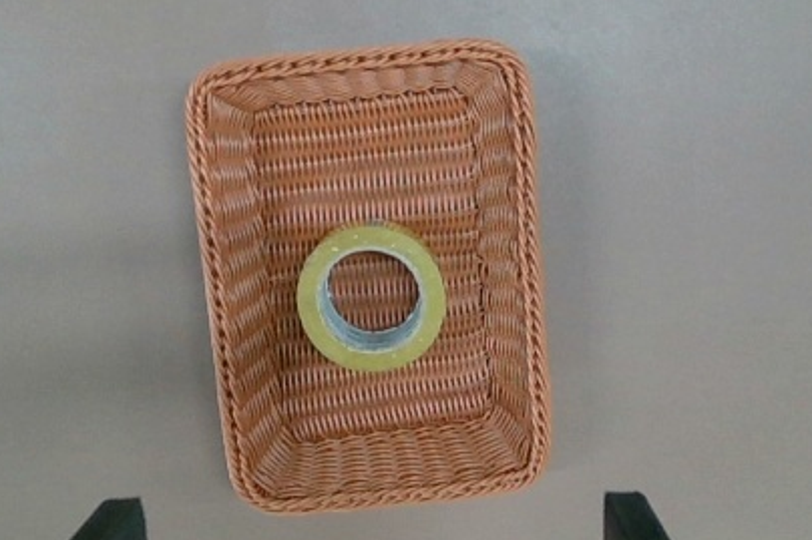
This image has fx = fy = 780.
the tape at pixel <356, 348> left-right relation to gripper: Left
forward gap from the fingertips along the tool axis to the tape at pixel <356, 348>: 415 mm
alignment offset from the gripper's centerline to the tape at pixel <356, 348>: Left 38 mm / down 81 mm
